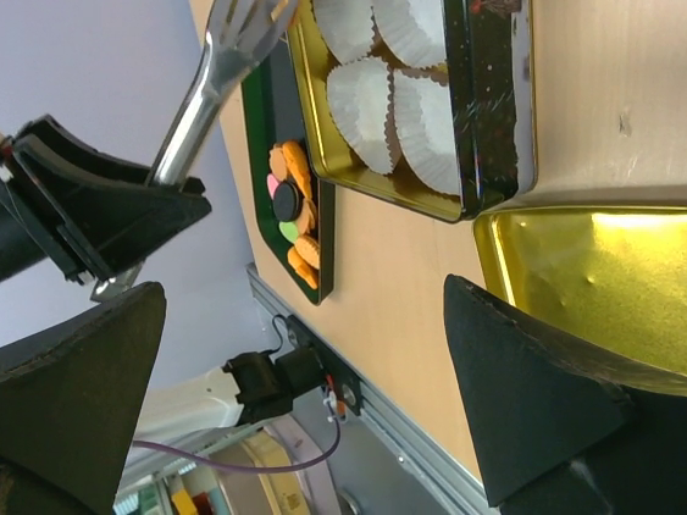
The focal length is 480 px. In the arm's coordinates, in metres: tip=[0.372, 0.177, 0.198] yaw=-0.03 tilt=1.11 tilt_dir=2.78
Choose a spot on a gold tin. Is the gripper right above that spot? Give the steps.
Gold tin: at (611, 276)
Where the gripper would land: (642, 168)
Error right in the picture ≈ 0.005 m (as if seen from straight overhead; perspective puts the point's pixel left of the landing spot)
Error up in the picture ≈ -0.060 m
Picture right, in the arm's axes = (cos(yaw), sin(yaw)) = (cos(-0.03), sin(-0.03)) = (1.000, -0.030)
Picture up, in the arm's axes = (-sin(yaw), cos(yaw)) = (0.030, 1.000)
Move = error right × picture right + error up × picture up = 0.005 × (1.000, -0.030) + (-0.060) × (0.030, 1.000) = (0.003, -0.060) m
New position = tip + move = (0.372, 0.177) + (0.003, -0.060) = (0.375, 0.117) m
Distance to move = √(0.003² + (-0.060)²) = 0.060 m
Lined up (within 0.02 m)? 0.060 ≥ 0.02, so no
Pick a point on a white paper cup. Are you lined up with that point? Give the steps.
White paper cup: at (359, 84)
Where the gripper would land: (642, 168)
Error right in the picture ≈ -0.204 m
Error up in the picture ≈ -0.013 m (as if seen from straight overhead; perspective puts the point's pixel above the landing spot)
Picture right, in the arm's axes = (cos(yaw), sin(yaw)) = (cos(-0.03), sin(-0.03)) = (1.000, -0.030)
Picture up, in the arm's axes = (-sin(yaw), cos(yaw)) = (0.030, 1.000)
Move = error right × picture right + error up × picture up = -0.204 × (1.000, -0.030) + (-0.013) × (0.030, 1.000) = (-0.204, -0.007) m
New position = tip + move = (0.372, 0.177) + (-0.204, -0.007) = (0.168, 0.170) m
Distance to move = √((-0.204)² + (-0.007)²) = 0.204 m
Lined up (within 0.02 m)? 0.204 ≥ 0.02, so no
